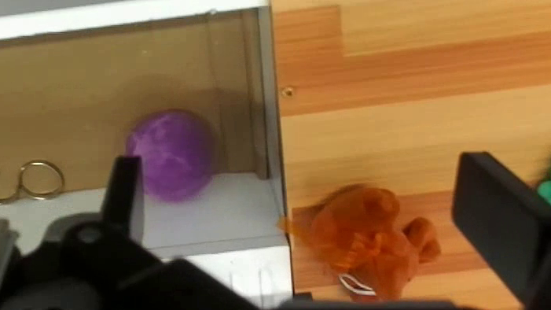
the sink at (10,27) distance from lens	0.306 m
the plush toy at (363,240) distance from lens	0.338 m
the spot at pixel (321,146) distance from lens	0.347 m
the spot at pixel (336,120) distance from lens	0.341 m
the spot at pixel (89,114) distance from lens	0.420 m
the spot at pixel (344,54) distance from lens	0.324 m
